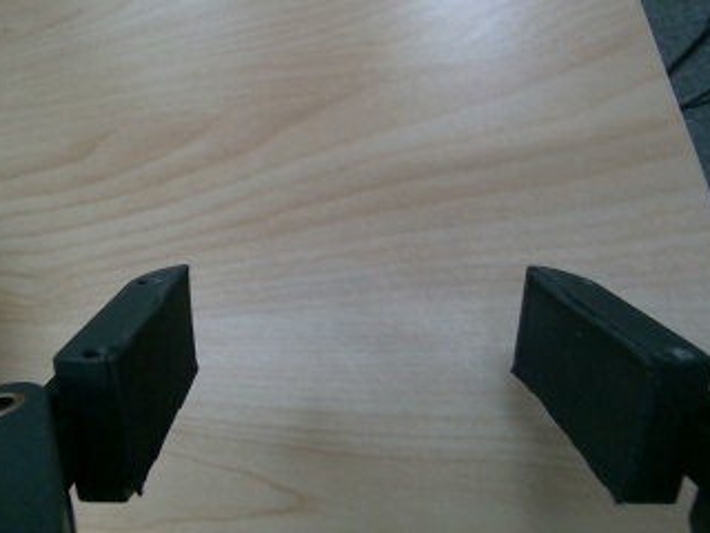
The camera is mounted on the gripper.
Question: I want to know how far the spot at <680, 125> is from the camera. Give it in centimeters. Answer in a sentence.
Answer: The spot at <680, 125> lies at roughly 13.9 cm from the camera.

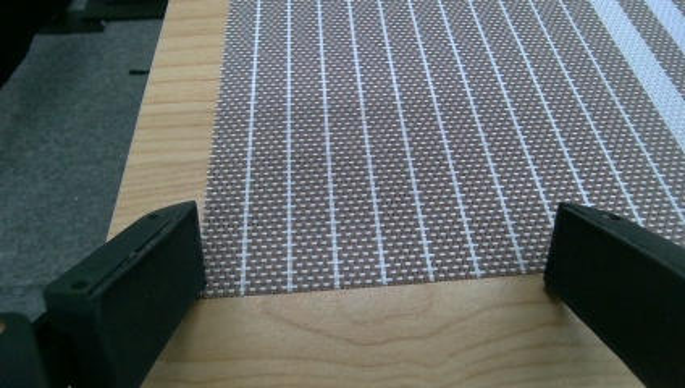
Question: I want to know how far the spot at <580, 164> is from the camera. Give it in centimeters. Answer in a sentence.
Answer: The spot at <580, 164> lies at roughly 11.1 cm from the camera.

